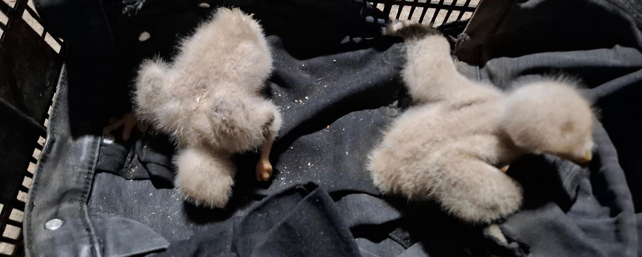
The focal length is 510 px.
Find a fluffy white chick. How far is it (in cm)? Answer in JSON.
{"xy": [472, 132], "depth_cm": 36.9}
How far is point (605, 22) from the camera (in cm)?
36.7
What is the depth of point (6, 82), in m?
0.397
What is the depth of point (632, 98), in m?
0.361
